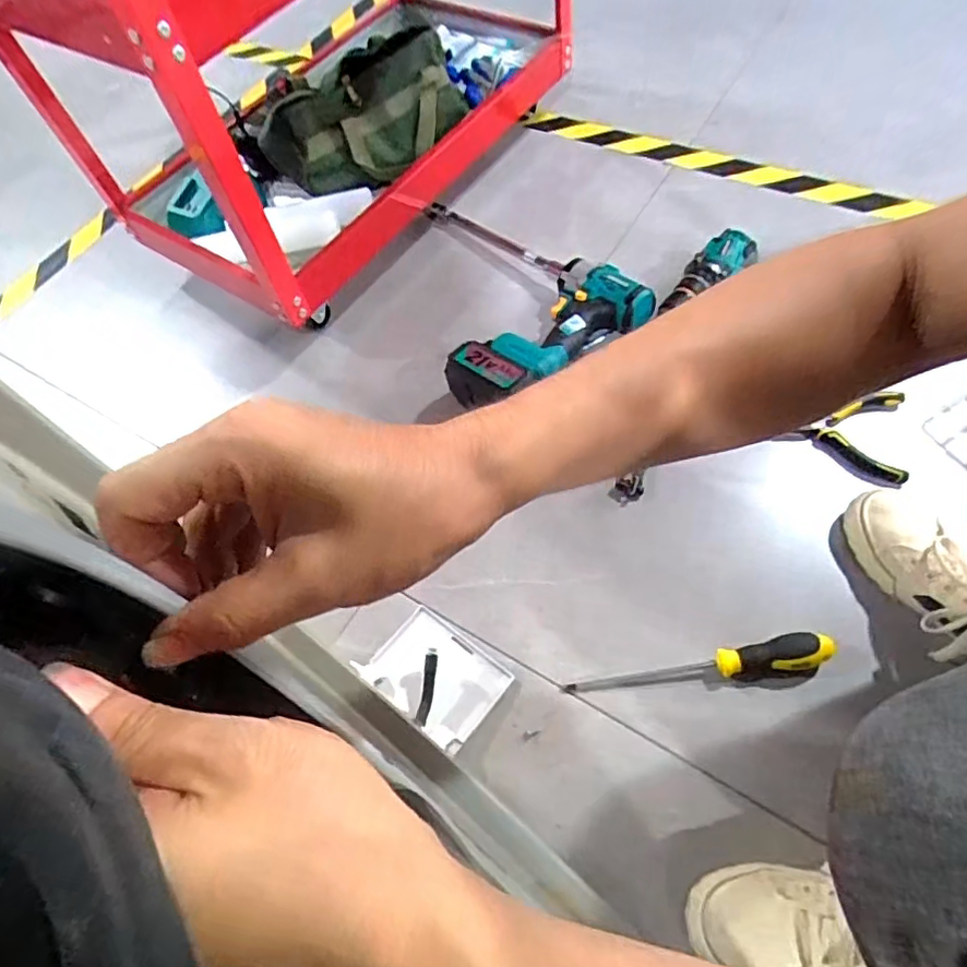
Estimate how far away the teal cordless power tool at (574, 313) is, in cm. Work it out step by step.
Edges: (426, 209), (654, 312)
True size across the view ≈ 30.0 cm
Size in pixels = √((654 - 426)² + (312 - 209)²) = 250 px
Focal length ≈ 630 px
Depth = focal length · true size / size in pixels = 630 · 30.0 / 250 = 75.6 cm
